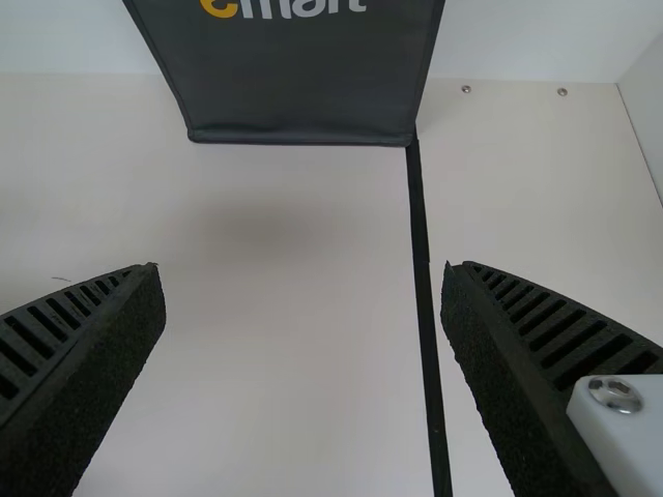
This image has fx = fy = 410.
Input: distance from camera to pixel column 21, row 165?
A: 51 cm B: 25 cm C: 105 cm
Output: A
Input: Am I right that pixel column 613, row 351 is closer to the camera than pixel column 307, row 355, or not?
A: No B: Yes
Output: B
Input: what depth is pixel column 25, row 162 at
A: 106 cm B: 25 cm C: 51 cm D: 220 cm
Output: C
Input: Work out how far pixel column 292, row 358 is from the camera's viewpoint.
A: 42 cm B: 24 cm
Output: A
